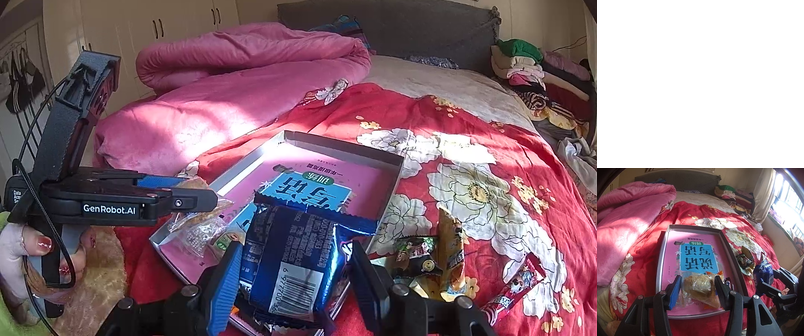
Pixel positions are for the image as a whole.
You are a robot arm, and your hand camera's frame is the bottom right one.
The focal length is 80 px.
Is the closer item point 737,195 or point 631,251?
point 631,251

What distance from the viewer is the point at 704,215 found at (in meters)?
0.472

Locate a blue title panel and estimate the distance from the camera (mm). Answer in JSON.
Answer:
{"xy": [696, 257], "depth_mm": 249}

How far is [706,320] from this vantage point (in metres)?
0.146

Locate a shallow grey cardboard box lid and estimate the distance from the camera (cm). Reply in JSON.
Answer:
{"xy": [731, 255], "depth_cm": 26.3}

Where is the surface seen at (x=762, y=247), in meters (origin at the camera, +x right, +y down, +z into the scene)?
(0.391, -0.059, 0.375)

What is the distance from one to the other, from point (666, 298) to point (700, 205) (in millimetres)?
802

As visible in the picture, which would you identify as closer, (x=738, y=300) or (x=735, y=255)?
(x=738, y=300)

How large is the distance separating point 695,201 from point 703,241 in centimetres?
71.8

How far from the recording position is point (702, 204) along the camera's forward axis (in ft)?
2.261

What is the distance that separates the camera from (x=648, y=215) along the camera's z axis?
0.286m

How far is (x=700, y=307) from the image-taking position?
0.161 meters

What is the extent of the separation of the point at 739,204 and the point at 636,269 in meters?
1.967

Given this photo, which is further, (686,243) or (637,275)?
(686,243)

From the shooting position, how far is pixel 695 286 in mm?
102

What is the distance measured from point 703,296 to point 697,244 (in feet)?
0.683

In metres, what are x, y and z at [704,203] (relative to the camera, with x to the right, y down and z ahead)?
(0.065, -0.599, 0.746)

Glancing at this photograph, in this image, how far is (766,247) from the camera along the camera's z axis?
386mm

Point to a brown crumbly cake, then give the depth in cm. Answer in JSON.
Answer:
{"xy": [699, 287], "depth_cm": 10.2}

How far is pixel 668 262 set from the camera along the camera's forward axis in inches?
8.49
